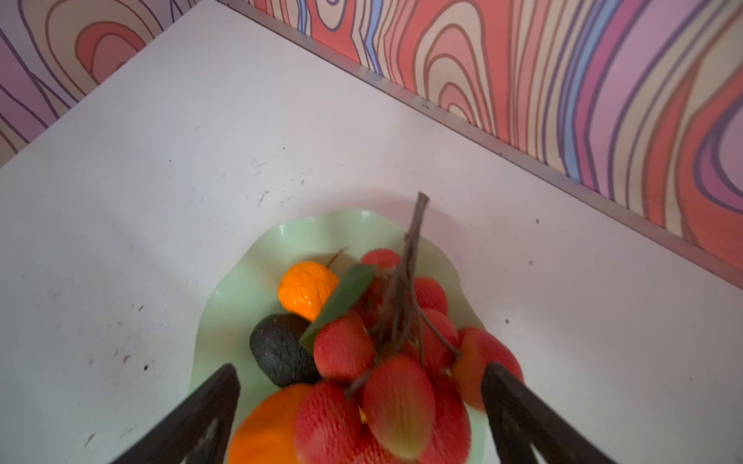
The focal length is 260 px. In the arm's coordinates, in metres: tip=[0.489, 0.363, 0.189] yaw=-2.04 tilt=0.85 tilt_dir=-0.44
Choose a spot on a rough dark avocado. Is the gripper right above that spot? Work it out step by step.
Rough dark avocado: pixel (285, 360)
Spot straight below the gripper: (358, 367)
Gap right in the picture ≈ -0.061 m
Gap up in the picture ≈ 0.001 m
Picture right, in the arm's axes = (cos(yaw), sin(yaw)) = (cos(-2.04), sin(-2.04)) = (-0.452, -0.892)
Picture up, in the arm's axes = (-sin(yaw), cos(yaw)) = (0.892, -0.452)
Move = gap right · picture right + gap up · picture up = -0.061 · (-0.452, -0.892) + 0.001 · (0.892, -0.452) = (0.028, 0.054) m
Goal = tip + move = (0.489, 0.363) + (0.028, 0.054) = (0.517, 0.417) m
Distance to move = √(0.028² + 0.054²) = 0.061 m
Lined up (within 0.02 m)? 0.061 ≥ 0.02, so no
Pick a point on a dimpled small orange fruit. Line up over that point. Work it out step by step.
Dimpled small orange fruit: pixel (308, 284)
Spot straight below the gripper: (358, 367)
Gap right in the picture ≈ -0.044 m
Gap up in the picture ≈ 0.055 m
Picture right, in the arm's axes = (cos(yaw), sin(yaw)) = (cos(-2.04), sin(-2.04)) = (-0.452, -0.892)
Picture up, in the arm's axes = (-sin(yaw), cos(yaw)) = (0.892, -0.452)
Move = gap right · picture right + gap up · picture up = -0.044 · (-0.452, -0.892) + 0.055 · (0.892, -0.452) = (0.069, 0.014) m
Goal = tip + move = (0.489, 0.363) + (0.069, 0.014) = (0.558, 0.377) m
Distance to move = √(0.069² + 0.014²) = 0.070 m
Lined up before the move (within 0.02 m)? 0.070 ≥ 0.02, so no
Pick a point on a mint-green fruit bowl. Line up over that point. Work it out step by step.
Mint-green fruit bowl: pixel (243, 300)
Spot straight below the gripper: (358, 367)
Gap right in the picture ≈ -0.105 m
Gap up in the picture ≈ 0.045 m
Picture right, in the arm's axes = (cos(yaw), sin(yaw)) = (cos(-2.04), sin(-2.04)) = (-0.452, -0.892)
Picture up, in the arm's axes = (-sin(yaw), cos(yaw)) = (0.892, -0.452)
Move = gap right · picture right + gap up · picture up = -0.105 · (-0.452, -0.892) + 0.045 · (0.892, -0.452) = (0.088, 0.073) m
Goal = tip + move = (0.489, 0.363) + (0.088, 0.073) = (0.577, 0.436) m
Distance to move = √(0.088² + 0.073²) = 0.114 m
Lined up before the move (within 0.02 m)? 0.114 ≥ 0.02, so no
